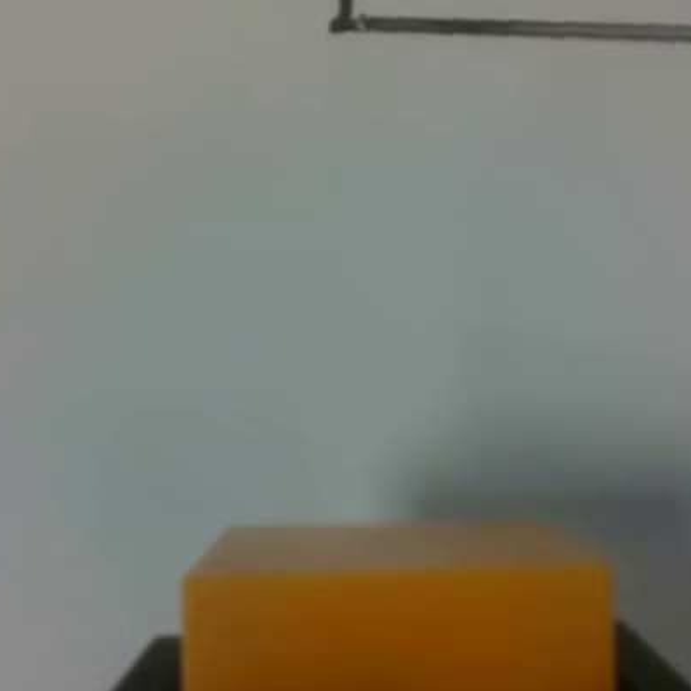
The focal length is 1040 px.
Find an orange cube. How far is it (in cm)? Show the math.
Pixel: (389, 677)
Opposite edges: (184, 678), (613, 678)
Span in the image = 613 - 184 = 429 px
Actual span: about 4.1 cm
Depth = focal length * actual span / span in the image = 1040 * 4.1 / 429 = 9.9 cm
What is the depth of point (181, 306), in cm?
19.1
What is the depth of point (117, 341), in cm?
19.2
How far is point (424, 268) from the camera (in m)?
0.18
